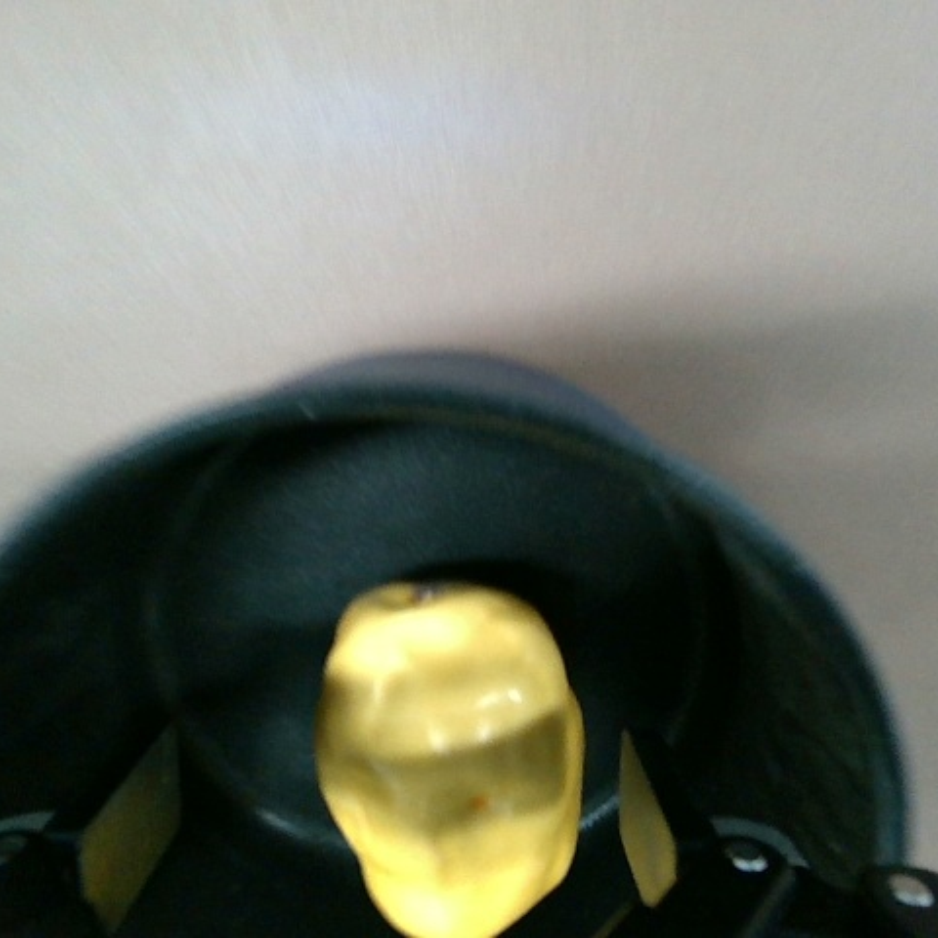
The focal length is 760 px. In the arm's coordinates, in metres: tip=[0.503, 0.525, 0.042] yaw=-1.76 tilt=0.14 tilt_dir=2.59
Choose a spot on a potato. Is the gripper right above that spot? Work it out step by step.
Potato: at (454, 755)
Where the gripper would land: (406, 747)
Gap right in the picture ≈ 0.011 m
Gap up in the picture ≈ 0.002 m
Picture right, in the arm's axes = (cos(yaw), sin(yaw)) = (cos(-1.76), sin(-1.76)) = (-0.188, -0.982)
Picture up, in the arm's axes = (-sin(yaw), cos(yaw)) = (0.982, -0.188)
Move = gap right × picture right + gap up × picture up = 0.011 × (-0.188, -0.982) + 0.002 × (0.982, -0.188) = (0.000, -0.011) m
Target = tip + move = (0.503, 0.525) + (0.000, -0.011) = (0.503, 0.514) m
Distance to move = √(0.000² + (-0.011)²) = 0.011 m
Lined up (within 0.02 m)? 0.011 < 0.02, so yes
